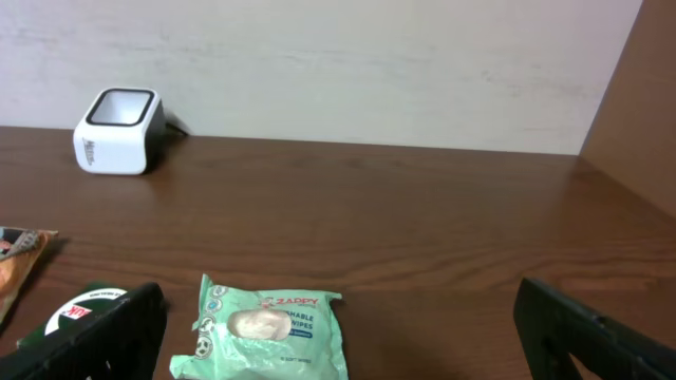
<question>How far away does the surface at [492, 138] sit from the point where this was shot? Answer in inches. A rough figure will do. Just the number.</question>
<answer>24</answer>
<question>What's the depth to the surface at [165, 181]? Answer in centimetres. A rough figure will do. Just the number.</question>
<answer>46</answer>
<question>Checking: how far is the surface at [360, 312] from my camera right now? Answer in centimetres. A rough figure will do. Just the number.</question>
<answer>30</answer>
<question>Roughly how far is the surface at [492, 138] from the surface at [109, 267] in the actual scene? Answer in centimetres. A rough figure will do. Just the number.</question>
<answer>61</answer>
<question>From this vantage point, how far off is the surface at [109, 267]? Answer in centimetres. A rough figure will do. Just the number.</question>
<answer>32</answer>
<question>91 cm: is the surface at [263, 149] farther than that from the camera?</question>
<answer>Nope.</answer>
